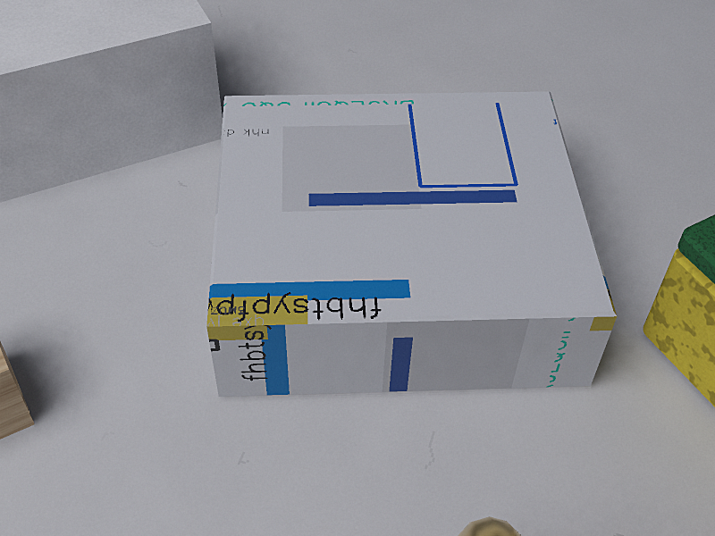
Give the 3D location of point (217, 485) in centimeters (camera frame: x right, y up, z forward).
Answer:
(-3.1, -4.9, 20.5)

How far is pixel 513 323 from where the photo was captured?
20.3cm

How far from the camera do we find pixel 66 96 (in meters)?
0.247

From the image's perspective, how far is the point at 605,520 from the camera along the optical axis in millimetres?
201

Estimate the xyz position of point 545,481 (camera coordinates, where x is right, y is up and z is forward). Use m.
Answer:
(0.043, -0.049, 0.207)

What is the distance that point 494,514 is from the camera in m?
0.202

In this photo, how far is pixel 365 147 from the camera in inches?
9.33

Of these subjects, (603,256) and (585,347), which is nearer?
(585,347)

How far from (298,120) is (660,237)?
107 mm

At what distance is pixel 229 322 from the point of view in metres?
0.199

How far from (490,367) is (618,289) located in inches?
2.04

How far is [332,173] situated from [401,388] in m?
0.056

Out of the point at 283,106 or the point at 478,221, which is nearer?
the point at 478,221

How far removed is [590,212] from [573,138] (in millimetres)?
33

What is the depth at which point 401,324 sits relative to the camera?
20.1cm

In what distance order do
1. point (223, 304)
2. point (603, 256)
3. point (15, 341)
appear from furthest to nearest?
point (603, 256) → point (15, 341) → point (223, 304)

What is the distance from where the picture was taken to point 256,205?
222 millimetres

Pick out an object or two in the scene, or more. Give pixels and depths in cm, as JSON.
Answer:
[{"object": "box", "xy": [401, 247], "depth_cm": 21.4}]
